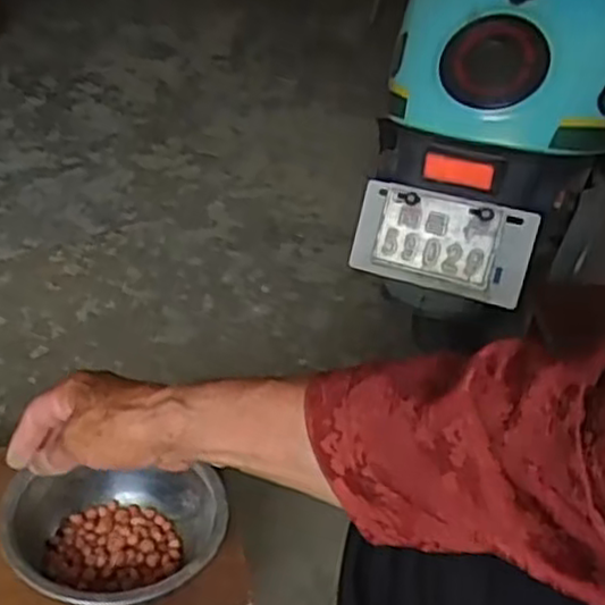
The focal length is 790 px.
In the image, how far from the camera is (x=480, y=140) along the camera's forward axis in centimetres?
95.5

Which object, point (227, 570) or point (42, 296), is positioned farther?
point (42, 296)

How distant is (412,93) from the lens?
1.020 meters

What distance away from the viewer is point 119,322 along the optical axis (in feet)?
4.179

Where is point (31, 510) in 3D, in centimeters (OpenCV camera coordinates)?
(-22.1, 16.9, 63.6)

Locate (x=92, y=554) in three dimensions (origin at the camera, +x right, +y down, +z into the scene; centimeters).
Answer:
(-16.5, 19.7, 61.4)

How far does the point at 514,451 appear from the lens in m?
0.372

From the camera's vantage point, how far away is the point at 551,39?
3.289 ft

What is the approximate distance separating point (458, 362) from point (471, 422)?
0.048 meters

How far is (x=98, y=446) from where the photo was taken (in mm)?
448

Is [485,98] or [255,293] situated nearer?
[485,98]

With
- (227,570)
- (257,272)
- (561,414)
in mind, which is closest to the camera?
(561,414)

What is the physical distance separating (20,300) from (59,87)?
109.8 cm

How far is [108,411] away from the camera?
1.474 feet

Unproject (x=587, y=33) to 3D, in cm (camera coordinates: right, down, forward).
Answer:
(36.6, -34.6, 103.7)

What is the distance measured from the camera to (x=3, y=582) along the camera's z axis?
0.585 m

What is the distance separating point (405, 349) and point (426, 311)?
1.193ft

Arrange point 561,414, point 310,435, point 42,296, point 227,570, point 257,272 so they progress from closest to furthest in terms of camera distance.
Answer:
point 561,414
point 310,435
point 227,570
point 42,296
point 257,272

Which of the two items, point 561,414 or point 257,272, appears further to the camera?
point 257,272

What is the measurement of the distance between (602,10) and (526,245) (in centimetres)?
34.0

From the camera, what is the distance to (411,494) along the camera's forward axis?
37.9cm

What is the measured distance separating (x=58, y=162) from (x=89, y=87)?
506 mm

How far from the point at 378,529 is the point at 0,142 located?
1.709m
